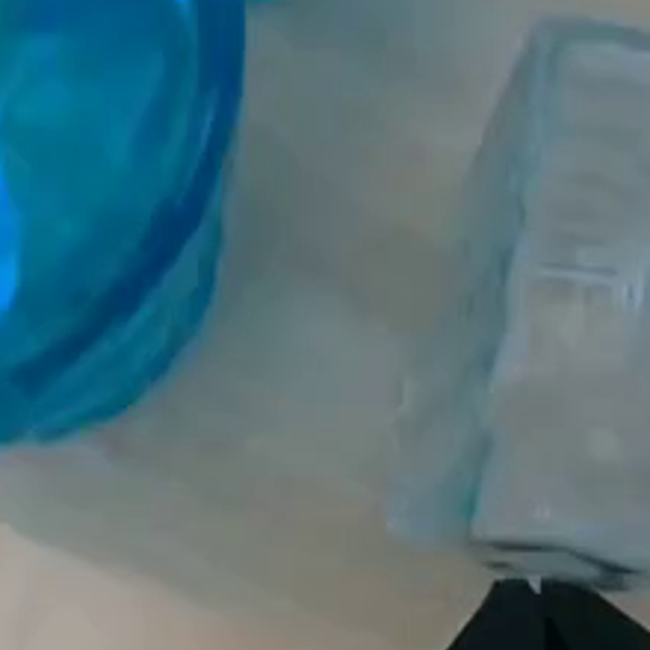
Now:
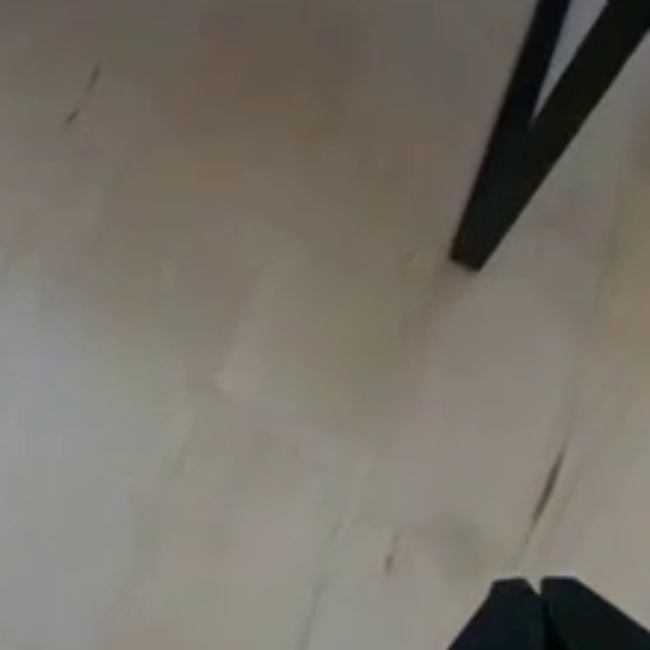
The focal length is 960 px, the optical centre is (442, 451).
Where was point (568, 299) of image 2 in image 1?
out of view
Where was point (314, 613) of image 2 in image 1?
out of view
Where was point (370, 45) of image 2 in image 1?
hidden
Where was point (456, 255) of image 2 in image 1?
out of view
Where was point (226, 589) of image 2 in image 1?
out of view
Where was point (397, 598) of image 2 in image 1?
out of view
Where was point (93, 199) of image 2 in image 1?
out of view
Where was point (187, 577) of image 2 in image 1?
out of view
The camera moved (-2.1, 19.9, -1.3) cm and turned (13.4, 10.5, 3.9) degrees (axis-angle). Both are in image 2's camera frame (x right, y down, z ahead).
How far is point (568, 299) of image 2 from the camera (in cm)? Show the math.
Same point in image 1: out of view, so can't triangulate
Depth by eye ≈ 30.2 cm
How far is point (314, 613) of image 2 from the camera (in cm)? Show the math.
Same point in image 1: out of view, so can't triangulate
Depth by eye ≈ 24.7 cm
